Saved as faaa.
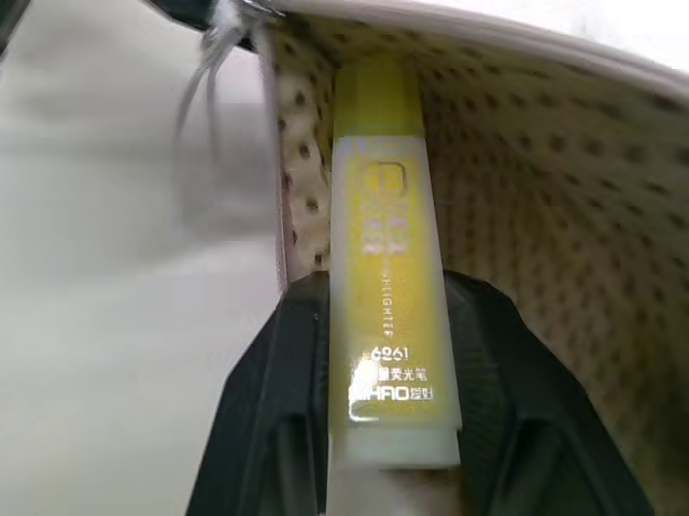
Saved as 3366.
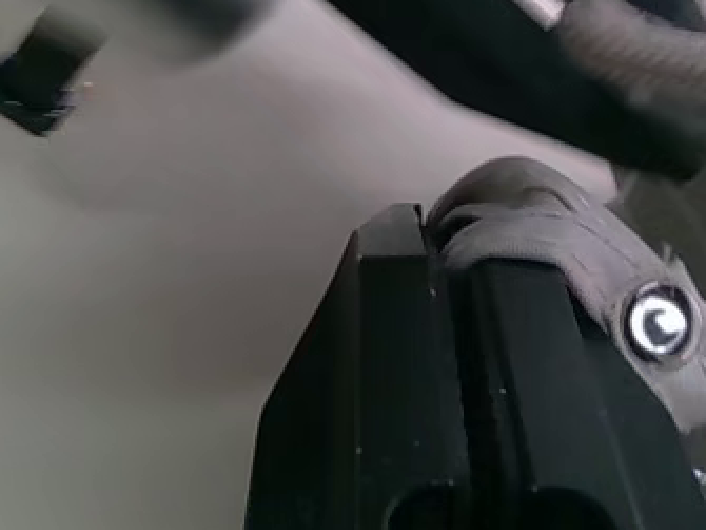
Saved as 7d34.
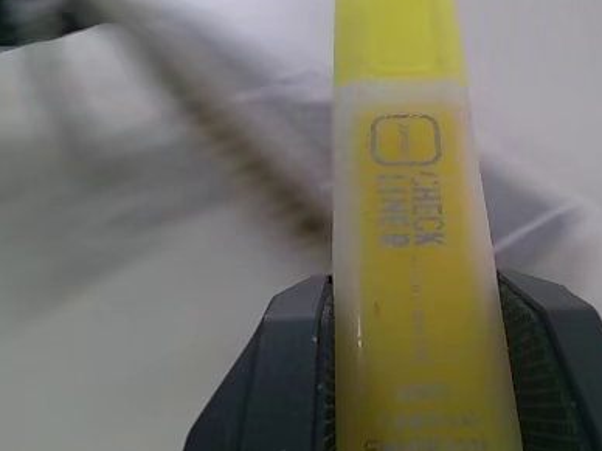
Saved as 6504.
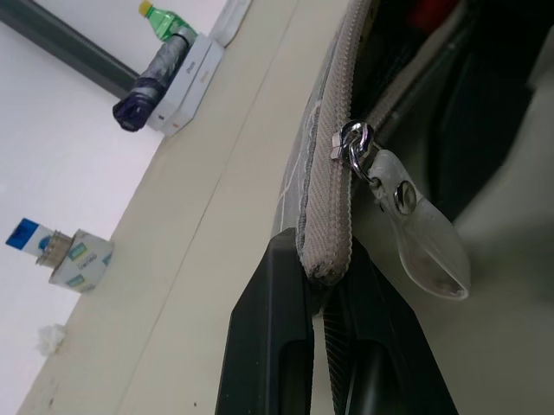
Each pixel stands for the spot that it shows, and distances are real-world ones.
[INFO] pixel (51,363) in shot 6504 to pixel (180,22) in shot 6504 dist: 24 inches
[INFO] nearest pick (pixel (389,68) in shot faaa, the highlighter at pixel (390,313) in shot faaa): the highlighter at pixel (390,313) in shot faaa
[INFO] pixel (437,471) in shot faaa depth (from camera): 3 inches
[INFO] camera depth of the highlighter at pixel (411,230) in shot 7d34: 4 inches
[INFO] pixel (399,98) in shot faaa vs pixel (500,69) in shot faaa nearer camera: pixel (500,69) in shot faaa
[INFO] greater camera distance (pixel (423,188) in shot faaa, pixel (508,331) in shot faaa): pixel (423,188) in shot faaa
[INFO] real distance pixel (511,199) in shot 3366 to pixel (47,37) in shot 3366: 3 inches
